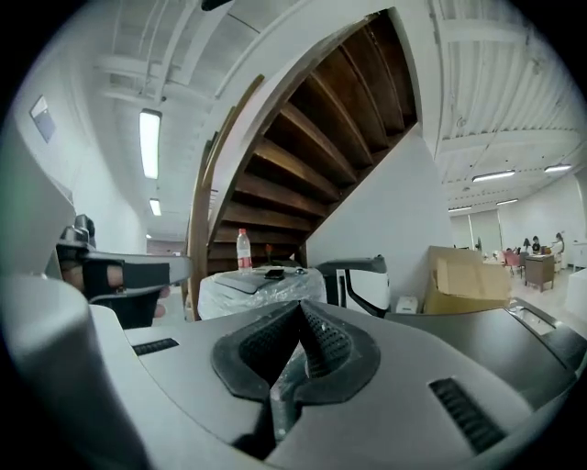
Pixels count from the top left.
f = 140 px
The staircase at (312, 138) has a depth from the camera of 78 cm.
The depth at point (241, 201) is 106 cm.
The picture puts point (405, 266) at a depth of 111 cm.
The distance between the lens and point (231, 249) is 137 cm.
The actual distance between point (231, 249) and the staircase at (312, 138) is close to 125 cm.
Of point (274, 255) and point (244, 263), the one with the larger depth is point (274, 255).
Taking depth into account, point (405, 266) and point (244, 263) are 138 cm apart.
